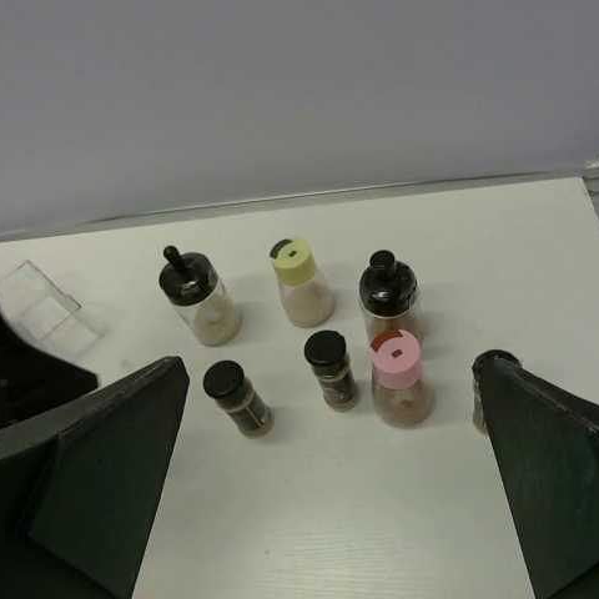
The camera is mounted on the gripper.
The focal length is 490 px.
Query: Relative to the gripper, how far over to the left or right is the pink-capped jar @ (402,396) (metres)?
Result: Right 0.067 m
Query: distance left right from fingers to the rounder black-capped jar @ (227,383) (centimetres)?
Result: Left 9.6 cm
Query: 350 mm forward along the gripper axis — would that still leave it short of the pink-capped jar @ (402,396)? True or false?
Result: False
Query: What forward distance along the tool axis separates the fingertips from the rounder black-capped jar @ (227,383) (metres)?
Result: About 0.157 m
